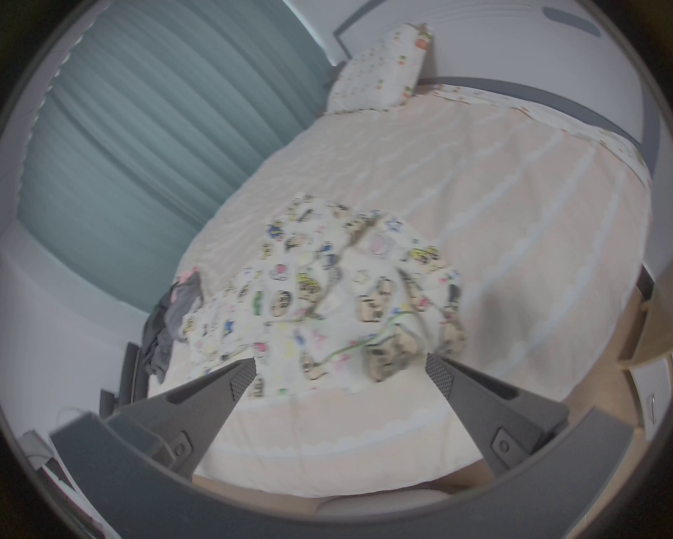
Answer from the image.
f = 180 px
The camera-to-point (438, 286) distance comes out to 183mm.
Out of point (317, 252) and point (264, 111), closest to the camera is point (317, 252).
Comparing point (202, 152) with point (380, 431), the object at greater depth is point (202, 152).
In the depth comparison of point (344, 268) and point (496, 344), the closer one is point (496, 344).
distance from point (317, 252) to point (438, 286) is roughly 196mm
